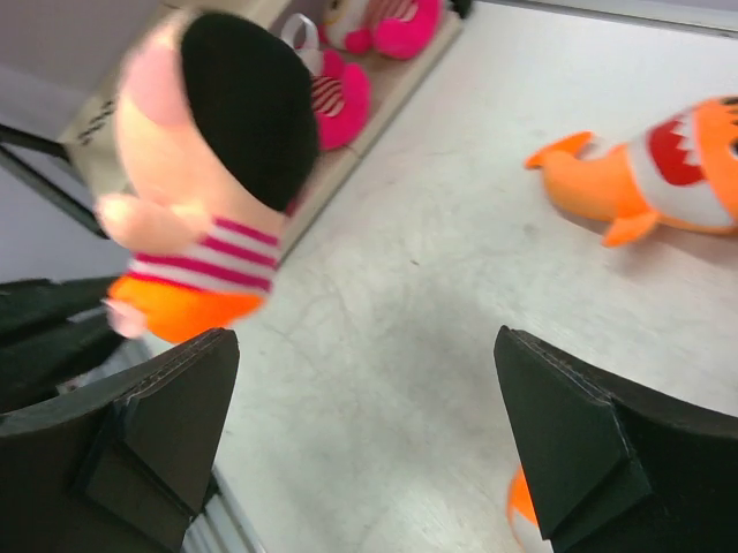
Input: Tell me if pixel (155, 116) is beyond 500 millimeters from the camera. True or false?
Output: false
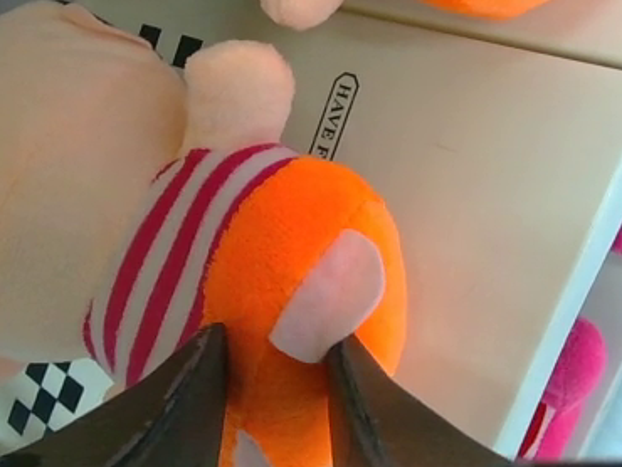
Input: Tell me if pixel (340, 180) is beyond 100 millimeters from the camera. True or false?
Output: true
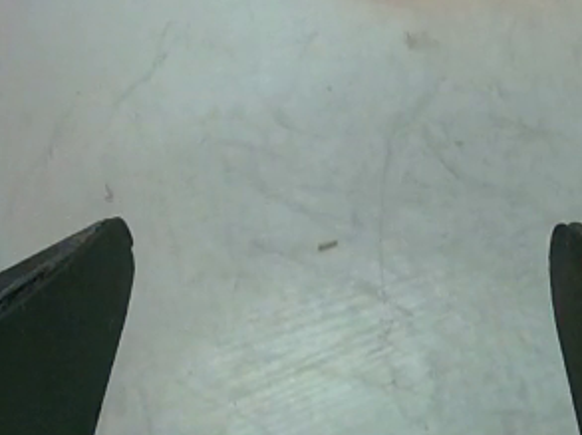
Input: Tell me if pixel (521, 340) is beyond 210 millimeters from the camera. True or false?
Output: true
